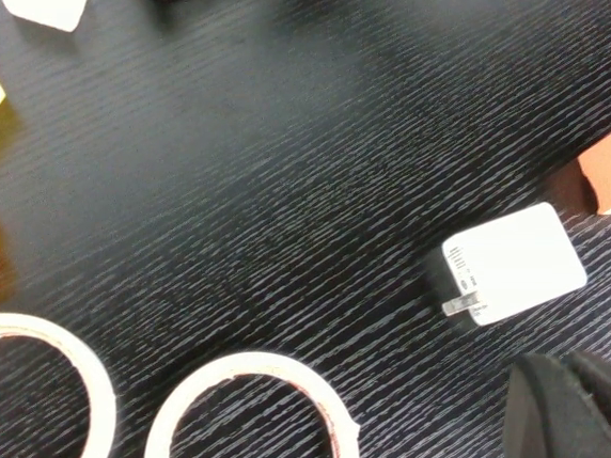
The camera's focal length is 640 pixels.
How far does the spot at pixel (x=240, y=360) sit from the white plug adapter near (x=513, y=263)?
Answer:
14.0 centimetres
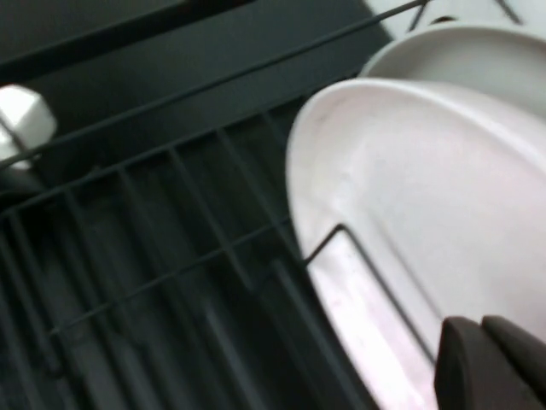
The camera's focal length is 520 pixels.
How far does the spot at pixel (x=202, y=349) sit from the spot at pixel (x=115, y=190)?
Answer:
9.9 centimetres
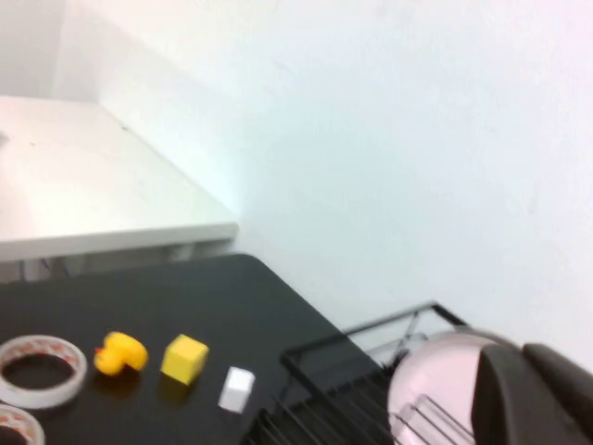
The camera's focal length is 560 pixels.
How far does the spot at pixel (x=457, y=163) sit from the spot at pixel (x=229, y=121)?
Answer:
44.8 centimetres
